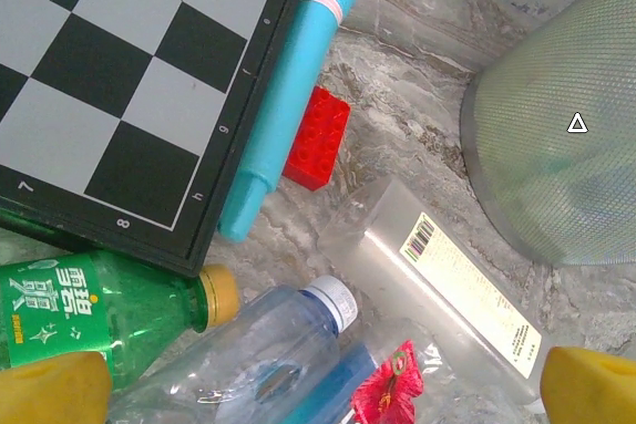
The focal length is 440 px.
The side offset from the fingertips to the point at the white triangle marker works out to 17.3 cm to the right.
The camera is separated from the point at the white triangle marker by 29.1 cm.
